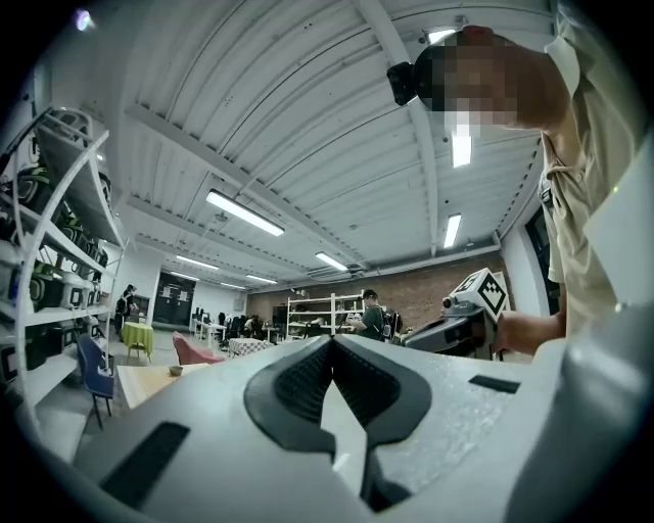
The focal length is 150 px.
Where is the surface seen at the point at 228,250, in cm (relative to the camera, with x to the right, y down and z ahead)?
(-276.6, -24.4, 383.0)

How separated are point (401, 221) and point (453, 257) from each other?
6.757 feet

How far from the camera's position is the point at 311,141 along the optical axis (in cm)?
137.0

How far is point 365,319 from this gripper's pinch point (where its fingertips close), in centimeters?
210.8

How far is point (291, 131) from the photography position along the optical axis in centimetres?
125.3

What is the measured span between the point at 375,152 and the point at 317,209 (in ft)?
4.053

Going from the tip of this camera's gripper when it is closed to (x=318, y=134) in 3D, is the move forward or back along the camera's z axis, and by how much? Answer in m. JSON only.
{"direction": "forward", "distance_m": 1.189}

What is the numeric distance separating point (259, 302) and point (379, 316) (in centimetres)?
519.2

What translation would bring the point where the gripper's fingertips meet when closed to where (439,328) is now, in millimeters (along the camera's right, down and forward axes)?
(157, 49, 78)

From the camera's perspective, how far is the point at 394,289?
165.65 inches

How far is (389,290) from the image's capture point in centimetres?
427.9

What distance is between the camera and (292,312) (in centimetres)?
499.3

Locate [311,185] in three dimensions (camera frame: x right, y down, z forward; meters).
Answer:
(-0.231, -0.999, 1.947)

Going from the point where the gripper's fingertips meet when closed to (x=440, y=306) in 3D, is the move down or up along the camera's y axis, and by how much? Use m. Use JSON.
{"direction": "down", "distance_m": 1.200}

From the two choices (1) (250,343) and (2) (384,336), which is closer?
(2) (384,336)

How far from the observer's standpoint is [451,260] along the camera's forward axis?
3.560m

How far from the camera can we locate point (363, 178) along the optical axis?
1827mm

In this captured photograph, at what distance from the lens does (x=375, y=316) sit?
6.547 ft

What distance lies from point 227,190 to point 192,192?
2.136 feet

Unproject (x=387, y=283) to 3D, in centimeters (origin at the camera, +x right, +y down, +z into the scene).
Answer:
(175.6, 70.9, 436.0)

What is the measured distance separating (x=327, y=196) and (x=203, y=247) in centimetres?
377.8

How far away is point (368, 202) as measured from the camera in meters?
2.262

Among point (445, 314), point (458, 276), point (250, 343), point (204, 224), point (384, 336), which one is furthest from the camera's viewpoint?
point (458, 276)

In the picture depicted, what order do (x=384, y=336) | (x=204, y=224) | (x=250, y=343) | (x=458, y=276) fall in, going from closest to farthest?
(x=384, y=336) → (x=204, y=224) → (x=250, y=343) → (x=458, y=276)

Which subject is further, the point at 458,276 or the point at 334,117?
the point at 458,276

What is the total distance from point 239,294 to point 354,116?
6.467 m

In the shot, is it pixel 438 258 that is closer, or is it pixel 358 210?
pixel 358 210
